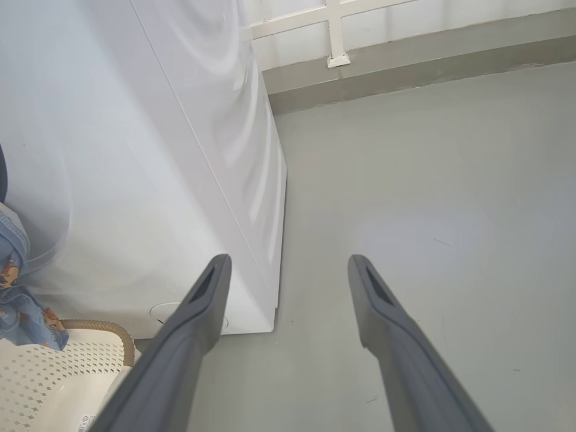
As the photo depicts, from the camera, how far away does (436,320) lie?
41.2cm

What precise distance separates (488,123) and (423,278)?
44.2cm

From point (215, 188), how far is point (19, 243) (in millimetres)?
217

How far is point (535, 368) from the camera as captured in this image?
0.35m

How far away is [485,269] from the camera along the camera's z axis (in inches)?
17.44

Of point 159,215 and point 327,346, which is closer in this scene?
point 159,215

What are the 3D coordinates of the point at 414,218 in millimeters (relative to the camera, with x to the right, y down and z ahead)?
(229, 4, 538)

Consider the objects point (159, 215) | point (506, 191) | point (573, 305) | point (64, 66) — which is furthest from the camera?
point (506, 191)

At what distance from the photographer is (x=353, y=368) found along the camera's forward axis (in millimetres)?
397

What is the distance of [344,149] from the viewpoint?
733 millimetres

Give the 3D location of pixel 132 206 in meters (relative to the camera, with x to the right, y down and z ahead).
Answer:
(-0.138, -0.008, 0.256)

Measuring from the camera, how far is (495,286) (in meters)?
0.42

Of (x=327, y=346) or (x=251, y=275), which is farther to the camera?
(x=327, y=346)

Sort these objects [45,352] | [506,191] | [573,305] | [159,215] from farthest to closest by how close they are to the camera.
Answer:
[506,191]
[45,352]
[573,305]
[159,215]

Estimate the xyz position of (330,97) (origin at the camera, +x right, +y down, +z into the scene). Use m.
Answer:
(0.129, -0.361, 0.896)

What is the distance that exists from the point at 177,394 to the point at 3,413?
0.59m

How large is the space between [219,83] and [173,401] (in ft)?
1.09

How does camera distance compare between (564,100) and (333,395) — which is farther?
(564,100)

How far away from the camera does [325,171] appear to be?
69.4cm

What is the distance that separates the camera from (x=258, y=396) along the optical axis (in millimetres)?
400

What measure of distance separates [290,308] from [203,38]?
0.39 meters

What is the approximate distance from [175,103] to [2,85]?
0.392 feet

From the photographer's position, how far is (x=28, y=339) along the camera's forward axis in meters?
0.32
